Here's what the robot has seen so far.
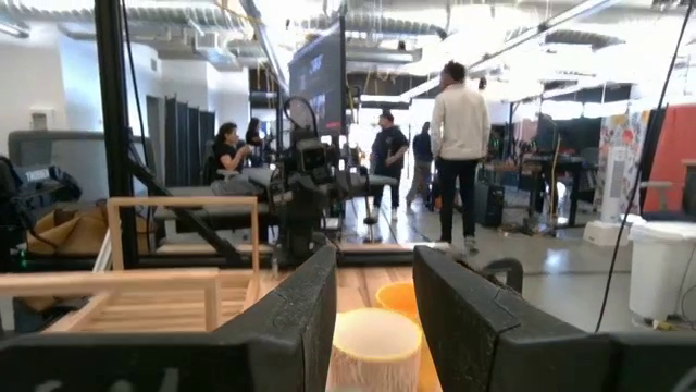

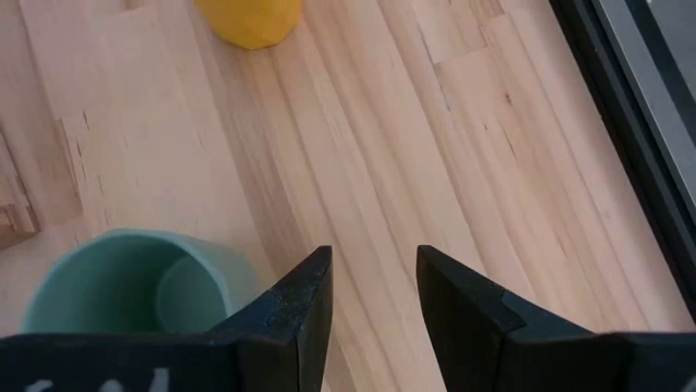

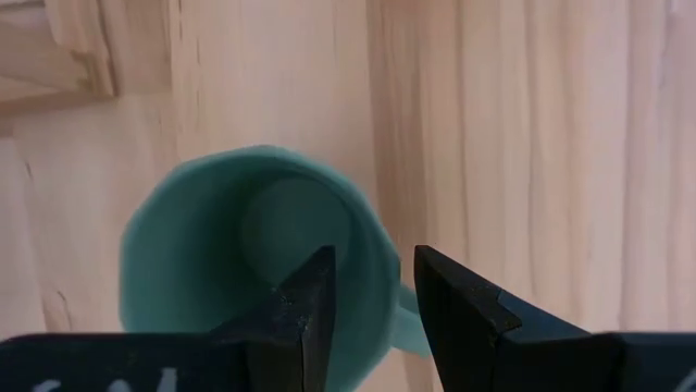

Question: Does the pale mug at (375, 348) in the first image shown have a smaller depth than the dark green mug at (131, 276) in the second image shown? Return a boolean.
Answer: False

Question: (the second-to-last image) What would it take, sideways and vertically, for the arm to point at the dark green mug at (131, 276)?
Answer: Left 13.2 cm and down 5.7 cm.

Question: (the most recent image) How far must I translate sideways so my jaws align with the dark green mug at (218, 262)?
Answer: Left 7.0 cm.

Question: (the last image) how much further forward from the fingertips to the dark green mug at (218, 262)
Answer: Around 4.7 cm.

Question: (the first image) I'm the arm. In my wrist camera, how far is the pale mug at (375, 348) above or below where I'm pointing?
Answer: Down 16.1 cm.

